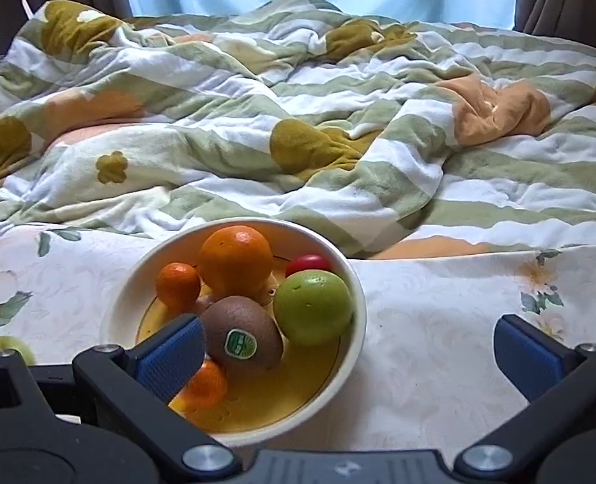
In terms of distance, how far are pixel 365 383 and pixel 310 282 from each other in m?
0.082

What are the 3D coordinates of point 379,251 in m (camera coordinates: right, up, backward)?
(0.109, -0.013, -0.632)

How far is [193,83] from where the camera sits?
946 millimetres

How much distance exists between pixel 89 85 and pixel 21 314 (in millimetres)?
682

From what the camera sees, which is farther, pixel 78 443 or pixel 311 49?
pixel 311 49

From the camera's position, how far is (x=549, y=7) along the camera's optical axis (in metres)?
1.065

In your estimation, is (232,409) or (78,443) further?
(232,409)

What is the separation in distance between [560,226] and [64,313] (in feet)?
1.956

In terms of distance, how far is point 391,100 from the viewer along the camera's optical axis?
2.842 ft

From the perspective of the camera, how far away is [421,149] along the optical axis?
2.370 ft

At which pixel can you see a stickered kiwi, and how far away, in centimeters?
(242, 335), 31.2 centimeters

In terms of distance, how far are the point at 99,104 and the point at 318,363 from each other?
818mm

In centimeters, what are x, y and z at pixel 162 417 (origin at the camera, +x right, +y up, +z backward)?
(-2.2, -2.9, -7.1)

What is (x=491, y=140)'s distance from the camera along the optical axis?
0.781 m

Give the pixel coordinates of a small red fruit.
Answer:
(307,262)

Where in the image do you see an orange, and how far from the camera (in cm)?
(236, 260), 35.2 cm

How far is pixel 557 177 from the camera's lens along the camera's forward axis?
69.8cm

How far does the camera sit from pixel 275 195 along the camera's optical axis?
755mm

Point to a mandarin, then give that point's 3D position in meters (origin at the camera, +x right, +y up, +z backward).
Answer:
(177, 286), at (-0.094, -0.035, -0.361)

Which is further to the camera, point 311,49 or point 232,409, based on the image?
point 311,49

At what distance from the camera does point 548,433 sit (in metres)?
0.061
